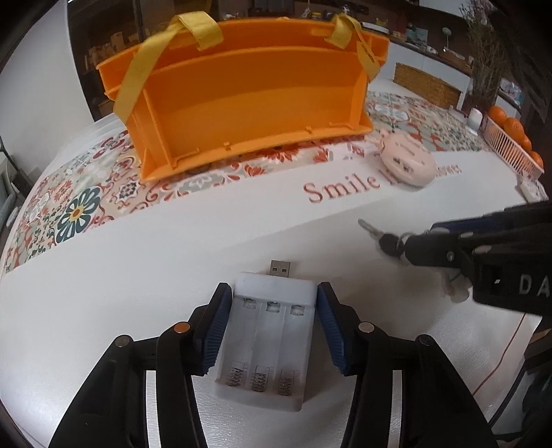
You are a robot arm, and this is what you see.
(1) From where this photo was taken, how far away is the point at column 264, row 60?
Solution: 13.9 centimeters
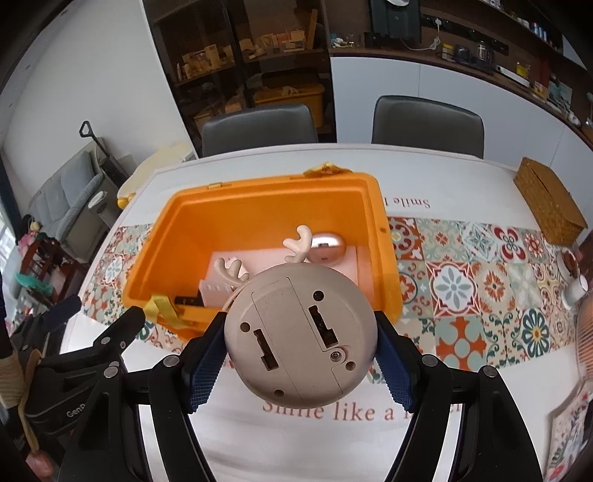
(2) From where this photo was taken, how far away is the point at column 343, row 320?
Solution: 9.1 centimeters
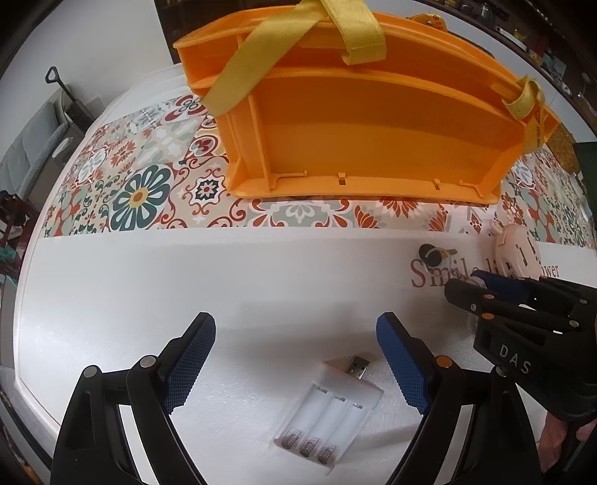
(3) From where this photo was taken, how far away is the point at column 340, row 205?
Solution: 19.3 centimeters
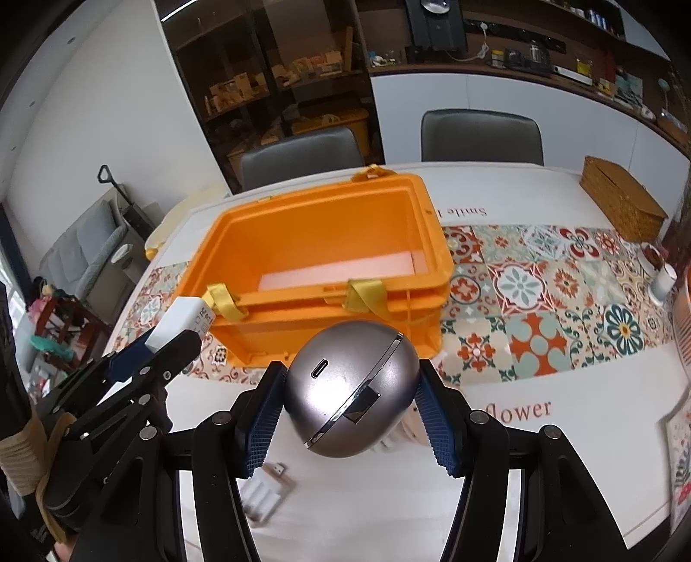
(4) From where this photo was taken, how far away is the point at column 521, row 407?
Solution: 24.2 centimeters
